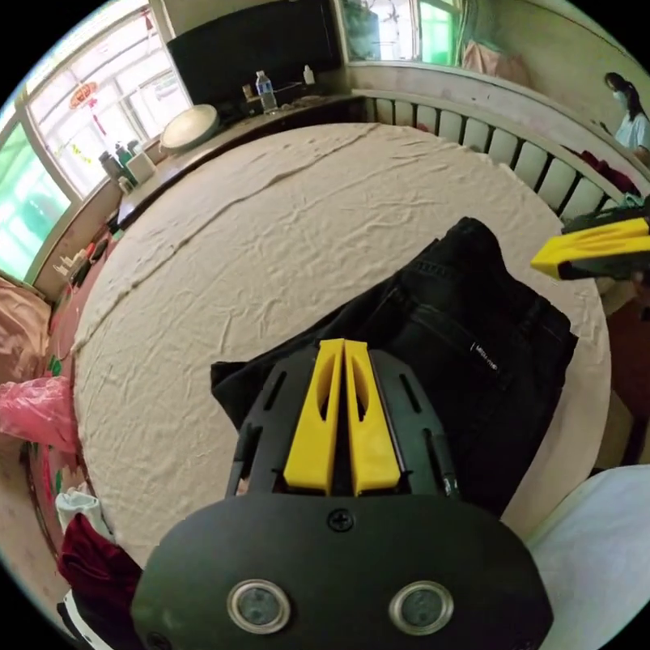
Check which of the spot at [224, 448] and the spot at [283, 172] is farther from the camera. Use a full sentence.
Between the spot at [224, 448] and the spot at [283, 172], the object deeper in the scene is the spot at [283, 172].
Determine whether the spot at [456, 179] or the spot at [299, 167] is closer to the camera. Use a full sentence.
Depth-wise, of the spot at [456, 179] and the spot at [299, 167], the nearer is the spot at [456, 179].
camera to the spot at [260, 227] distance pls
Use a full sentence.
The distance between the lens and the spot at [260, 227] is 48.4 cm.
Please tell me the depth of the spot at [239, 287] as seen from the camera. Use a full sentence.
The camera sees the spot at [239, 287] at a depth of 41.0 cm.
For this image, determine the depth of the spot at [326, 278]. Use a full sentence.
The camera sees the spot at [326, 278] at a depth of 38.0 cm.
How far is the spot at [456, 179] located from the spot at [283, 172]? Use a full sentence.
The distance separating the spot at [456, 179] and the spot at [283, 172] is roughly 49.0 cm.
